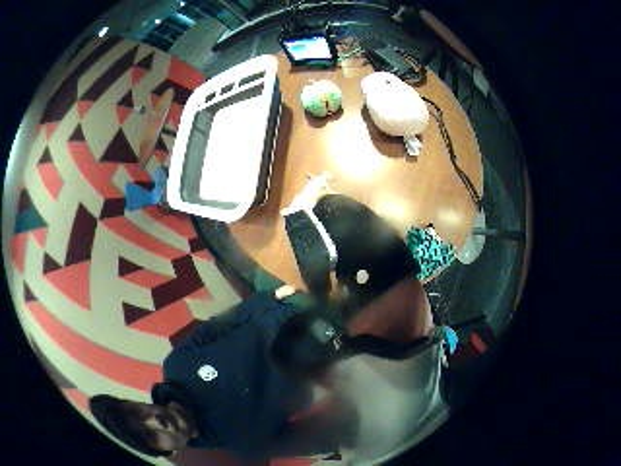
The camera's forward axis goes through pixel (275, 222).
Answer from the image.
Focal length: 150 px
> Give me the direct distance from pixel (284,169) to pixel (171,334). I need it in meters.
1.261 meters.
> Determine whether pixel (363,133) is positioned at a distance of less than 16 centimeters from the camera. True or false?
False.
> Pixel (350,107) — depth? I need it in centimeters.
25.1 centimeters.
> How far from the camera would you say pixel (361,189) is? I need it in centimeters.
25.6 centimeters.
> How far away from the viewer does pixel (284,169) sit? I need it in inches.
12.9 inches.
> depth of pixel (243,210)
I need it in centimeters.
23.1 centimeters.
